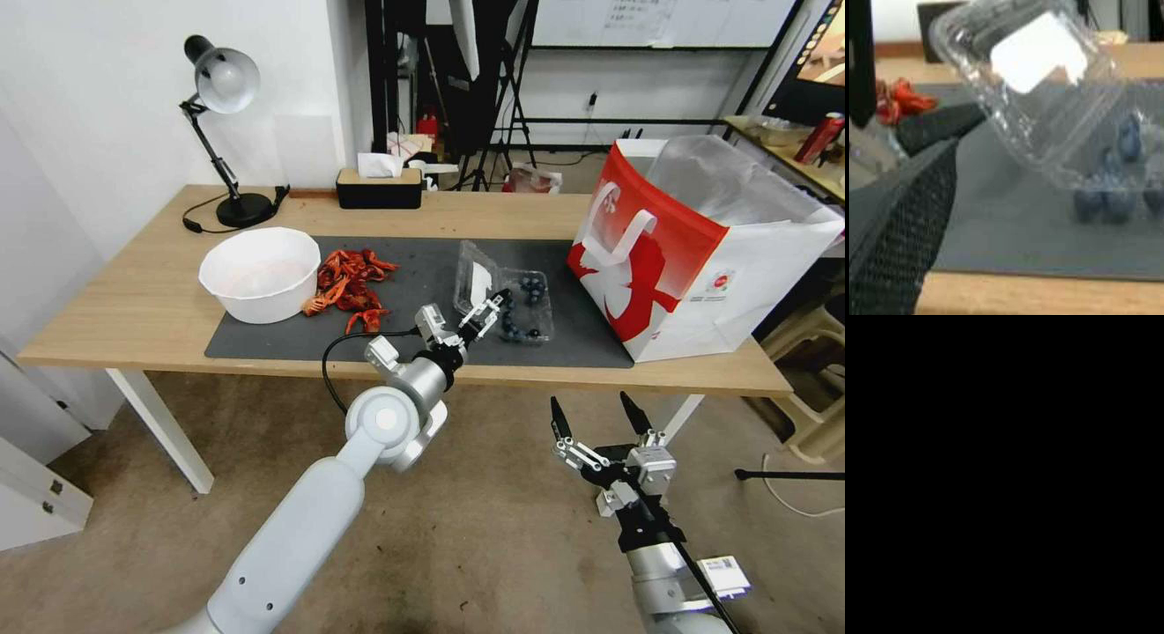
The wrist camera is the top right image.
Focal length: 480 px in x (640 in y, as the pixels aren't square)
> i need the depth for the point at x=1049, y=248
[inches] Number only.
11.6
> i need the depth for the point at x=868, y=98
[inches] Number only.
10.3
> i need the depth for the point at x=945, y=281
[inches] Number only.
11.3
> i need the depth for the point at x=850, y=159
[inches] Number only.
10.4
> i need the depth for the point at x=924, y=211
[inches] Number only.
4.2
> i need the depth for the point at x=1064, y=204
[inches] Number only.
13.3
